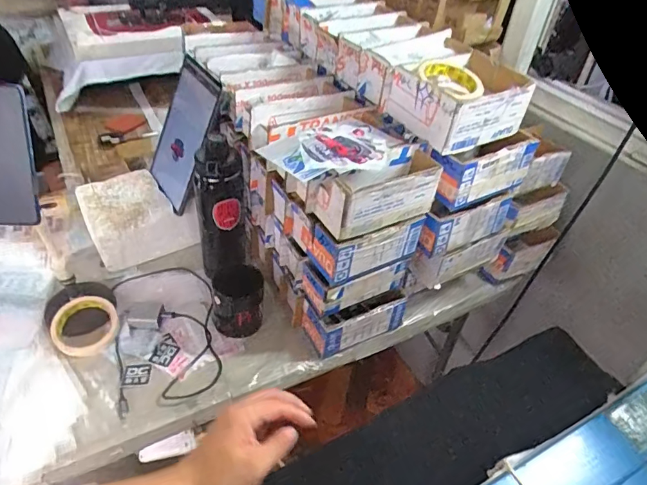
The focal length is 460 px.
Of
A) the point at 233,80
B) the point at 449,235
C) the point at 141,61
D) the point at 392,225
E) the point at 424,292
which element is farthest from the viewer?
the point at 141,61

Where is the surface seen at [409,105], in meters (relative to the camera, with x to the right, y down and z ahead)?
(0.123, -0.198, 0.666)

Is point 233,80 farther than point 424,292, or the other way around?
point 424,292

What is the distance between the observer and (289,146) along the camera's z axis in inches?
23.86

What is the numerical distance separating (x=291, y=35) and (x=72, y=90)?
95.3cm

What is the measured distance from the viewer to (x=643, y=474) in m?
0.382

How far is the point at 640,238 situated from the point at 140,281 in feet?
2.903

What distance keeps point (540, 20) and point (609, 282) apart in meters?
0.511

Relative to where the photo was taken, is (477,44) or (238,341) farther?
(477,44)

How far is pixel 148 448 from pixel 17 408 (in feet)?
0.628

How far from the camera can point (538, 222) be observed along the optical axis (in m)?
0.881

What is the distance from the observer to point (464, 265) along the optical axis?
2.560 feet

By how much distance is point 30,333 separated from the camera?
73.0cm

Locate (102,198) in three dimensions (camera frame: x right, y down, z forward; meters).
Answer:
(-0.410, -0.082, 0.858)

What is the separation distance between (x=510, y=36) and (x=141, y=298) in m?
0.864

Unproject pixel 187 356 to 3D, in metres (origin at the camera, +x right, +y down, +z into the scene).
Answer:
(-0.214, 0.179, 0.731)

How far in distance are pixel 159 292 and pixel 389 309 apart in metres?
0.417

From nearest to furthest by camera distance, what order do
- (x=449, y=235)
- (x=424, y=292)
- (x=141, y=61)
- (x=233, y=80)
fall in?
1. (x=449, y=235)
2. (x=233, y=80)
3. (x=424, y=292)
4. (x=141, y=61)

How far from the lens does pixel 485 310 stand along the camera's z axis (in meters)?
1.161

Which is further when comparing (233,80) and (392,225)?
(233,80)

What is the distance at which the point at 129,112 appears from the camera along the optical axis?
4.961 ft

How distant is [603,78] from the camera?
3.128 ft

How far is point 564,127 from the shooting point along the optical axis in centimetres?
84.0
